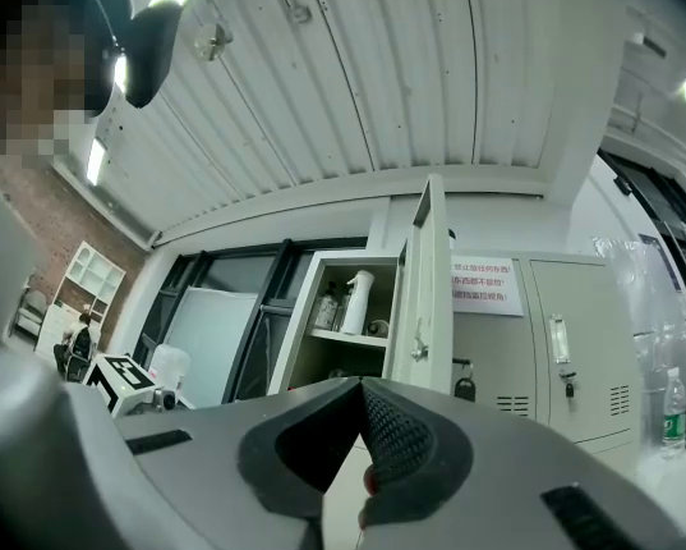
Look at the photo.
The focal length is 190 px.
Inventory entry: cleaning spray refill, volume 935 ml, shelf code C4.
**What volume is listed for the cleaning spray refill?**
935 ml

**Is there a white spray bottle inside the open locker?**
Yes, a white spray bottle is standing on the locker's shelf.

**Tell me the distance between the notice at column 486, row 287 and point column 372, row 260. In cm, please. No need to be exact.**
30 cm

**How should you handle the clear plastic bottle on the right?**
Grip it gently around the middle and keep it upright, so that the thin plastic isn't crushed.

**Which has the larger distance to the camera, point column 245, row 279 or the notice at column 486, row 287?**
Point column 245, row 279

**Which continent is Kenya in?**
Kenya is in Africa.

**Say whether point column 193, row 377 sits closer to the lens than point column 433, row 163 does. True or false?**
False

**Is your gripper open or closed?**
Your gripper looks closed, with the tips of its fingers together.

